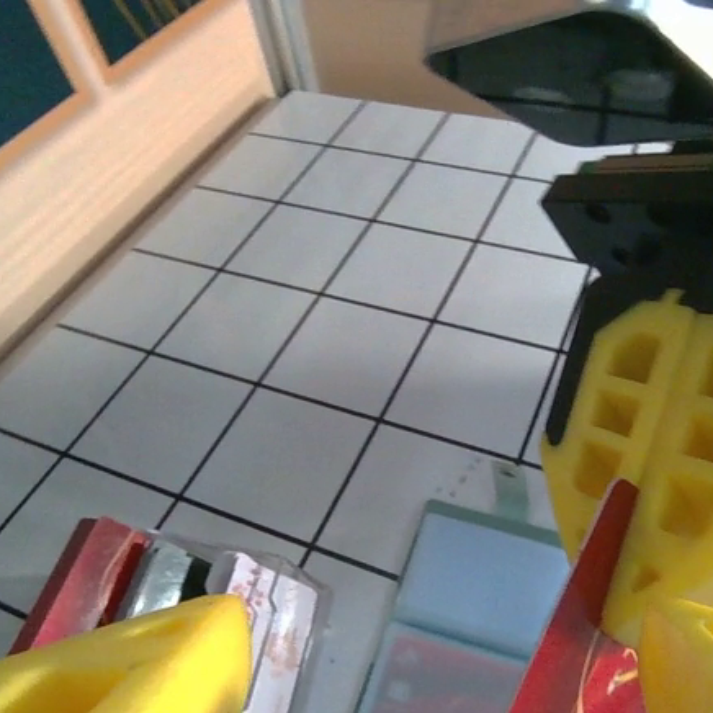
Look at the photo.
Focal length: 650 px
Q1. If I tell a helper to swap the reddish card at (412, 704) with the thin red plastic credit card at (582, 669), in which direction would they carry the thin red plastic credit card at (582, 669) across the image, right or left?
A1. left

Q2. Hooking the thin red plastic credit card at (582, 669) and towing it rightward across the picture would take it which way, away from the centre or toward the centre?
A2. away from the centre

